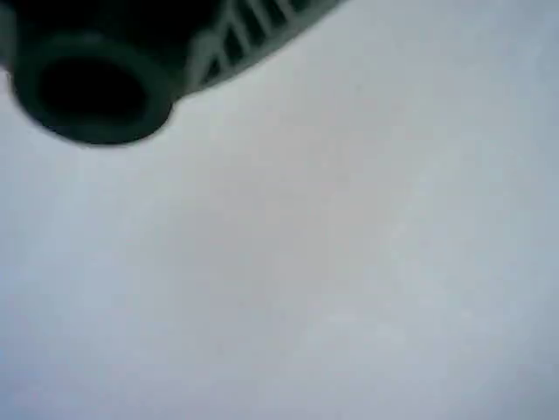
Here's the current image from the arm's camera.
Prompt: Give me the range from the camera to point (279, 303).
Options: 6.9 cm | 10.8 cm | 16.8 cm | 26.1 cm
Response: 26.1 cm

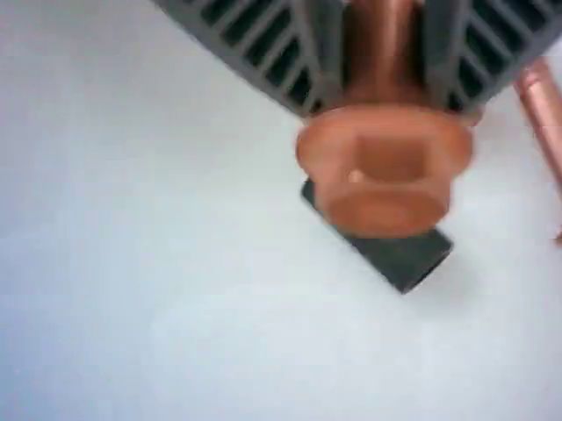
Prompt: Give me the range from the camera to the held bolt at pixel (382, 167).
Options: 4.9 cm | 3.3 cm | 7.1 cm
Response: 7.1 cm

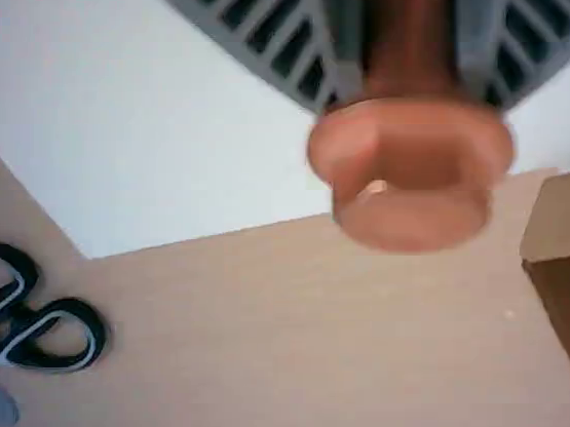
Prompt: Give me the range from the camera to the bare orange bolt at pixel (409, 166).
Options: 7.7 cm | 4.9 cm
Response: 7.7 cm

